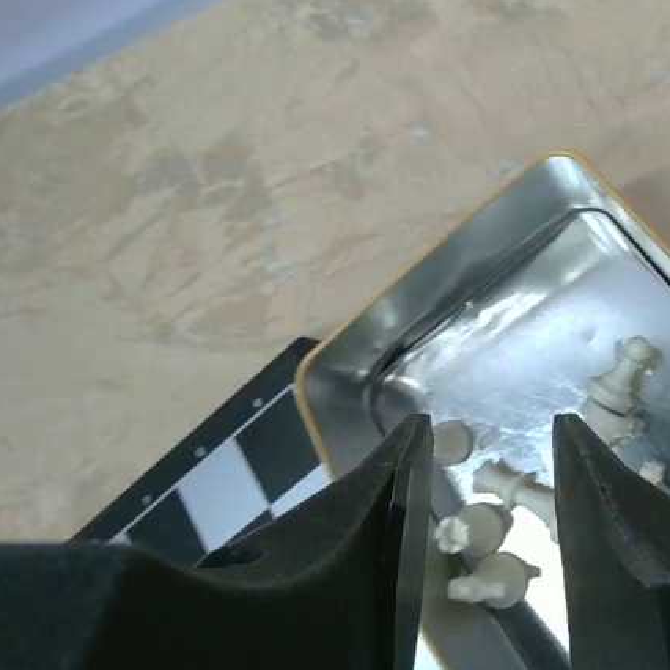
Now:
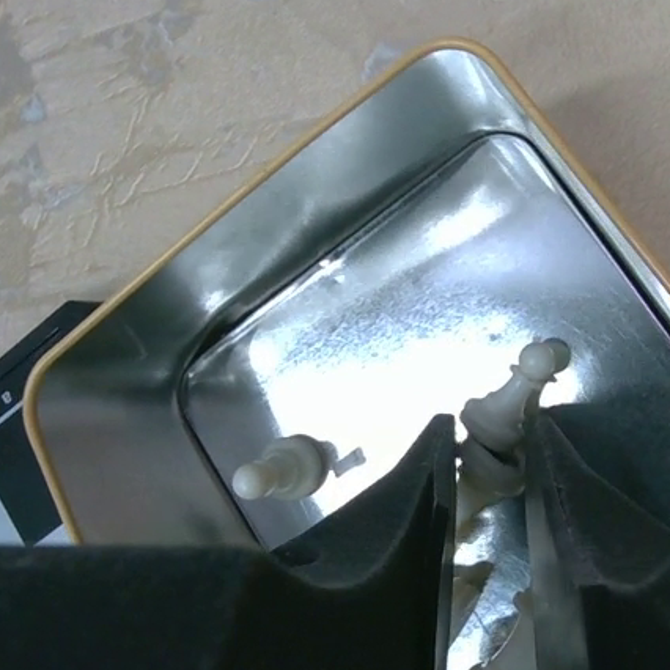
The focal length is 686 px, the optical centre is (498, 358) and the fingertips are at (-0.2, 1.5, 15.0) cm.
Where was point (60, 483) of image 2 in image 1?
[318, 434]
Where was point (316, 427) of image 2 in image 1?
[467, 413]
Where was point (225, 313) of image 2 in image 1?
[400, 341]
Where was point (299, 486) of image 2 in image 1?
[455, 454]
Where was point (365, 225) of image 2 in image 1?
[496, 277]
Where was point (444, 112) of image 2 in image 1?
[549, 198]
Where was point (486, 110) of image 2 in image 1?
[578, 195]
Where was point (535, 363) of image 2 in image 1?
[636, 350]
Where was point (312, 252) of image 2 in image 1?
[460, 297]
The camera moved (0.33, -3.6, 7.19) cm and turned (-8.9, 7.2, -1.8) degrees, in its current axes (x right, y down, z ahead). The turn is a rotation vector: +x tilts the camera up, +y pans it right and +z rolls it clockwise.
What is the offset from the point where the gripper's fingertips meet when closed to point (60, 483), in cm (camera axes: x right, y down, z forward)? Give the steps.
Same point in image 1: (318, 434)
Lens distortion: small
With the camera's turn undone = (318, 434) rotated by (8.9, -7.2, 1.8) degrees = (222, 321)
Disparity in x = 222 - 60 = 162 px
Pixels from centre = 222 - 498 = -276 px
Depth = (focal length * move right - pixels from centre * move ahead) / disparity = (686 * 0.33 - (-276) * 7.19) / 162 = (226.38 - (-1984.44)) / 162 = 2210.82 / 162 = 13.6 cm
Right of the camera = (x - centre x) * depth / focal length = (60 - 498) * 13.6 / 686 = -8.7 cm
Down from the camera = (y - centre y) * depth / focal length = (483 - 358) * 13.6 / 686 = 2.5 cm
From the fingertips = (right, down, depth) - fingertips = (-8.7, 2.5, 13.6) - (-0.2, 1.5, 15.0) = (-8.5, 1.0, -1.4) cm
If I closed now, would that point be between the fingertips? no
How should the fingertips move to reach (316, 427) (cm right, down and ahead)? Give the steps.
Same point in image 1: (467, 413)
Lens distortion: small
With the camera's turn undone = (467, 413) rotated by (8.9, -7.2, 1.8) degrees = (379, 304)
Disparity in y = 304 - 427 = -123 px
Pixels from centre = 304 - 358 = -54 px
Depth = (focal length * move down - pixels from centre * move ahead) / disparity = (686 * (-3.6) - (-54) * 7.19) / (-123) = (-2469.6 - (-388.26)) / (-123) = -2081.34 / (-123) = 16.9 cm
Right of the camera = (x - centre x) * depth / focal length = (316 - 498) * 16.9 / 686 = -4.5 cm
Down from the camera = (y - centre y) * depth / focal length = (427 - 358) * 16.9 / 686 = 1.7 cm
From the fingertips = (right, down, depth) - fingertips = (-4.5, 1.7, 16.9) - (-0.2, 1.5, 15.0) = (-4.3, 0.2, 1.9) cm
If I closed now, would that point be between the fingertips? maybe
